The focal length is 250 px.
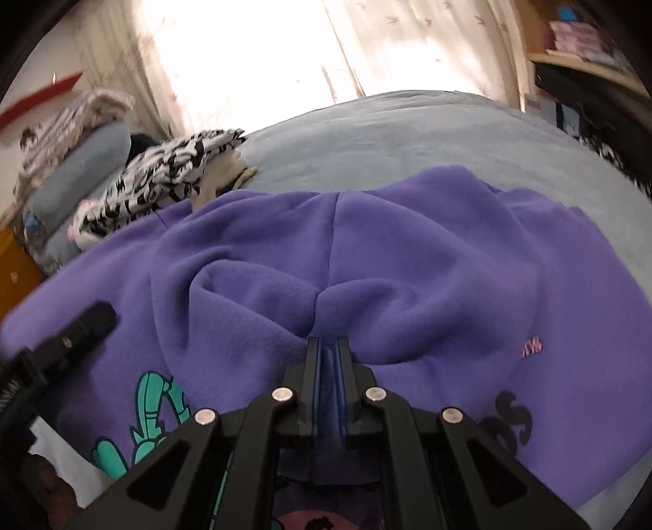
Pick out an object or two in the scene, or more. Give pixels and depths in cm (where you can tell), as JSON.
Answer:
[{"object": "black-and-white patterned garment", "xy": [171, 171], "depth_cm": 28.3}, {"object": "grey bed", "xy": [367, 135], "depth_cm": 46.3}, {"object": "grey pillow", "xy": [82, 163]}, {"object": "purple hoodie", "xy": [408, 253], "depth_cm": 13.8}]

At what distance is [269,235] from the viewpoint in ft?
0.606

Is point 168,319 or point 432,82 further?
point 432,82

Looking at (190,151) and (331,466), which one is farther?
(190,151)

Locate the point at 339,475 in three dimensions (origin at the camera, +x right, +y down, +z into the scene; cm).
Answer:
(0.5, 7.6, 7.5)

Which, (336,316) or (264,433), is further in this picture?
(336,316)

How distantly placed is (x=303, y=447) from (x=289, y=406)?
1.4 centimetres

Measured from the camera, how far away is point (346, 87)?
89.5cm

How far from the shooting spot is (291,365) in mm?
98

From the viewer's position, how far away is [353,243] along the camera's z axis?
0.166m

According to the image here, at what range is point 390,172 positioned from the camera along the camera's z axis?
319 mm

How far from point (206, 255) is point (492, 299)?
161mm

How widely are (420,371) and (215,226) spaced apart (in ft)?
0.534

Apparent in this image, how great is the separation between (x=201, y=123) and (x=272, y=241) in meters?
1.311

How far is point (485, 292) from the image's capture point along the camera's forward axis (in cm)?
9.9

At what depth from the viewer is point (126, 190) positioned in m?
0.315

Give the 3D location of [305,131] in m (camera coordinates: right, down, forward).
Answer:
(-0.065, -0.422, 0.615)

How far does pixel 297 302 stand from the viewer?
5.00 inches
